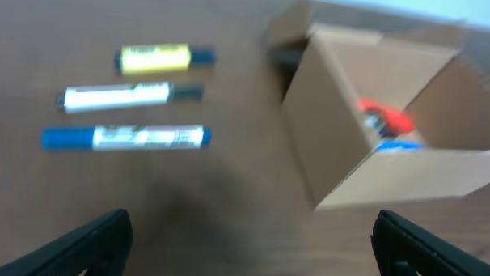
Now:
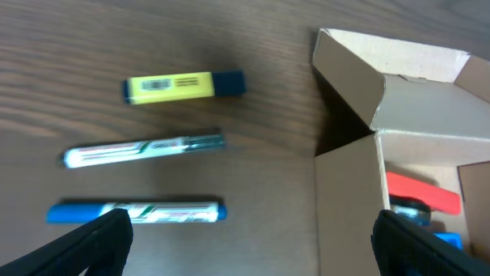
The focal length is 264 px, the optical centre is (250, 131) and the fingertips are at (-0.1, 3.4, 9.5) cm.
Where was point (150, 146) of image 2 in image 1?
[140, 85]
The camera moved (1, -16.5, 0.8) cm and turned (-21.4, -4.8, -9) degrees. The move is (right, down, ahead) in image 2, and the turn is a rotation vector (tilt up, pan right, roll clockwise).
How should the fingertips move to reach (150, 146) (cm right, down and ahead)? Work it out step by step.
In image 1: (140, 85)
Lens distortion: small
With the camera's turn undone = (140, 85) rotated by (21.4, 4.8, 9) degrees = (168, -44)
Parallax in y = -44 - 146 = -190 px
Pixels from centre = -44 - 131 = -175 px
Depth = (focal length × move down - pixels from centre × move ahead) / parallax = (264 × (-16.5) - (-175) × 0.8) / (-190) = (-4356 - (-140)) / (-190) = -4216 / (-190) = 22.2 cm
Right of the camera = (x - centre x) × depth / focal length = (150 - 250) × 22.2 / 264 = -8.4 cm
Down from the camera = (y - centre y) × depth / focal length = (146 - 131) × 22.2 / 264 = 1.3 cm
From the fingertips = (right, down, depth) - fingertips = (-8.4, 1.3, 22.2) - (-0.1, 3.4, 9.5) = (-8.3, -2.1, 12.7) cm
Is that point where the fingertips would close? no
